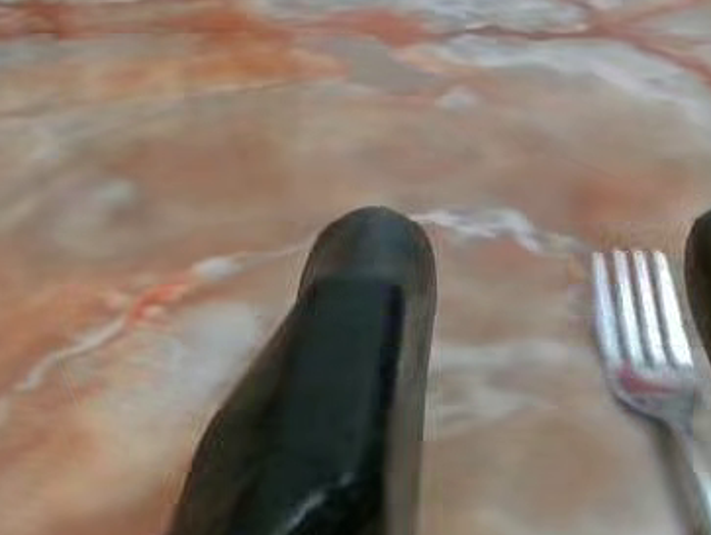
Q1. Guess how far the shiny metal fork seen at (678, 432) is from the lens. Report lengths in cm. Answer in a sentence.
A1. The scene depth at the shiny metal fork seen at (678, 432) is 19.5 cm.

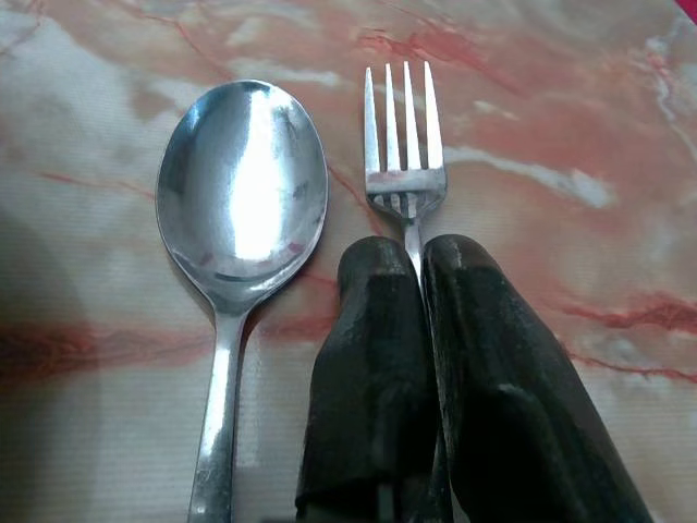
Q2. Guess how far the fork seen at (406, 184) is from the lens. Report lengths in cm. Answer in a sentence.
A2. The scene depth at the fork seen at (406, 184) is 13.7 cm.

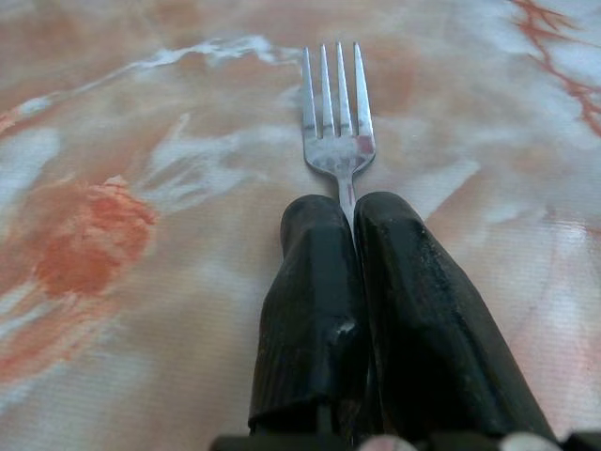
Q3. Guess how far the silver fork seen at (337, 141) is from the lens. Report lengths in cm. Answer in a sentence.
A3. The scene depth at the silver fork seen at (337, 141) is 13.8 cm.

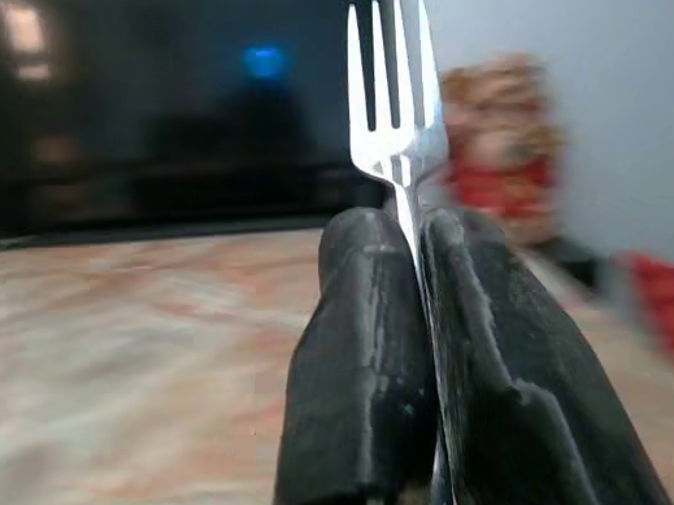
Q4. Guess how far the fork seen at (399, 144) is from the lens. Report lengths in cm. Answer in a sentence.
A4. The scene depth at the fork seen at (399, 144) is 11.6 cm.

